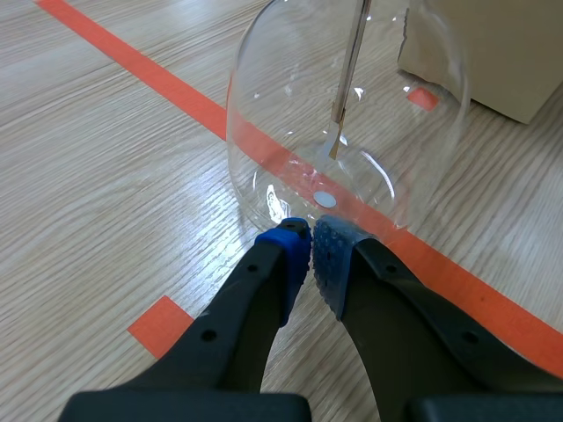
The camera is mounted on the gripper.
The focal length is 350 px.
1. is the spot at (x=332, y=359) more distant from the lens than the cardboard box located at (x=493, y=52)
No.
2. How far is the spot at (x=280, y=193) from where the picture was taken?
Estimated at 17.4cm.
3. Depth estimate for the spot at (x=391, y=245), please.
Roughly 16.6cm.
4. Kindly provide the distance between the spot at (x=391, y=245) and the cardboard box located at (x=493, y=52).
Roughly 14.3cm.
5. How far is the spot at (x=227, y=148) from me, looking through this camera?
20.3cm.
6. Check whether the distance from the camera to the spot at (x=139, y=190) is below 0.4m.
Yes.
